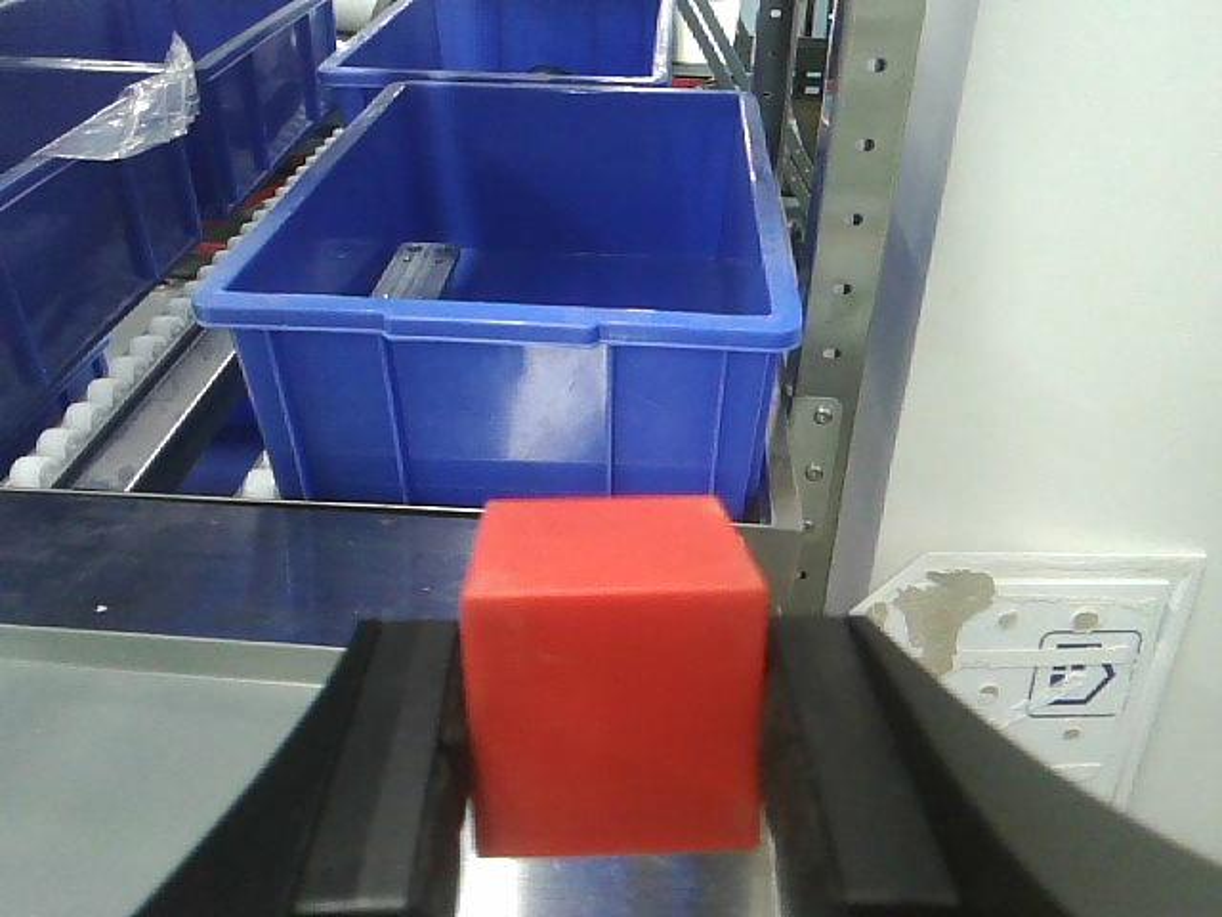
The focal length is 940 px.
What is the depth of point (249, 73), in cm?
103.5
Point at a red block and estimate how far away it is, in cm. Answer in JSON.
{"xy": [615, 669], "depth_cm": 10.3}
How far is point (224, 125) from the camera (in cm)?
99.3
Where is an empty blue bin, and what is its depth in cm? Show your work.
Position in the image: (518, 365)
Endpoints: (203, 283), (801, 304)
Apparent size = sqrt((801 - 203)^2 + (304 - 283)^2) = 598 px
True size: about 34.4 cm
Distance from the camera = focal length * true size / apparent size = 940 * 34.4 / 598 = 54.1 cm
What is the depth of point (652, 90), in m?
0.881
